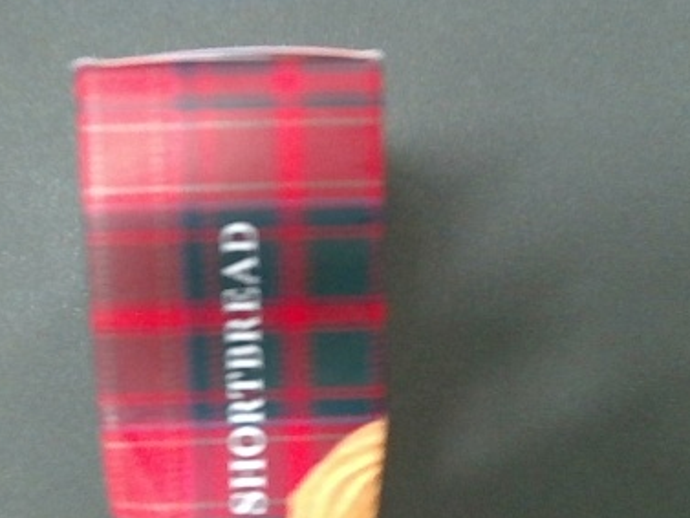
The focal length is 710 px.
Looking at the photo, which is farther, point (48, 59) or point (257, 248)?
point (48, 59)

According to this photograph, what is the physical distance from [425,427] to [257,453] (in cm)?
11.1

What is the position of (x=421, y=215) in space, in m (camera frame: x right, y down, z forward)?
(0.021, -0.011, 0.195)

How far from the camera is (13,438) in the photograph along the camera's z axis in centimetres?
19.8

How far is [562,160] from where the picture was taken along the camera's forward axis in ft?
0.637

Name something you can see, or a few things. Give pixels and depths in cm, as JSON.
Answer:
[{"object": "red cookie box", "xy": [237, 356], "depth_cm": 9.2}]

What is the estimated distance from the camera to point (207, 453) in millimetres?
92

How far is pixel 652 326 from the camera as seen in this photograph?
19.5 centimetres

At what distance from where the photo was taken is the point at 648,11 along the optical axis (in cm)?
19.3

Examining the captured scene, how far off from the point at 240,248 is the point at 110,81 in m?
0.027

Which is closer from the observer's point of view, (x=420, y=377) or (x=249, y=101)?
(x=249, y=101)

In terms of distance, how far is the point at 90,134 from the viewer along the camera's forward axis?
0.304 ft

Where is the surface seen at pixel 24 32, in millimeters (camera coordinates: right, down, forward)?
(-87, -61, 196)

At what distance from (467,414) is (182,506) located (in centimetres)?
11.9

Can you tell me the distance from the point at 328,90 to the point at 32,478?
161 millimetres

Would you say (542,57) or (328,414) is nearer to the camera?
(328,414)

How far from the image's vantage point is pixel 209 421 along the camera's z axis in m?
0.092

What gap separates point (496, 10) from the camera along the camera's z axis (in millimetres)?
194
